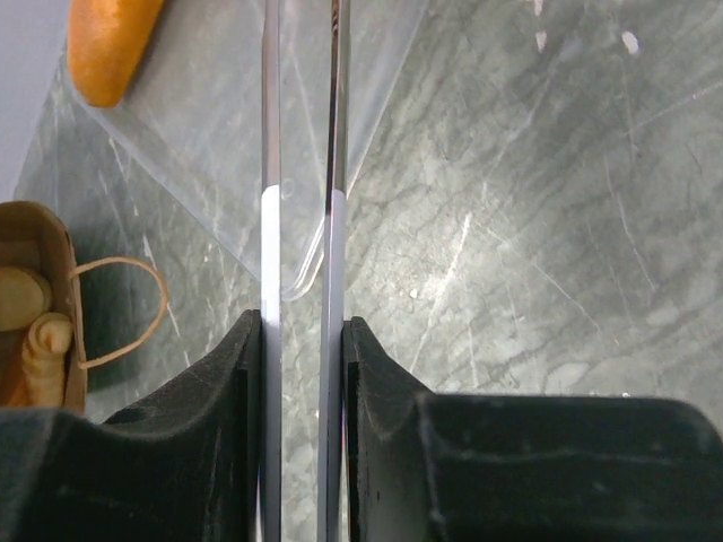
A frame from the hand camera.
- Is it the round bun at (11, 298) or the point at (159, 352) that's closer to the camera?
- the point at (159, 352)
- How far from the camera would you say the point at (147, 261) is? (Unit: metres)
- 0.407 metres
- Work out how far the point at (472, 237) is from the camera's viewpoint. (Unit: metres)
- 0.216 metres
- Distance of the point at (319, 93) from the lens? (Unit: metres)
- 0.270 metres
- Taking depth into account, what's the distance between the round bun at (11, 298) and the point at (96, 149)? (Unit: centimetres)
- 17.4 centimetres
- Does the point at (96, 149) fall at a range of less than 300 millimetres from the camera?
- no
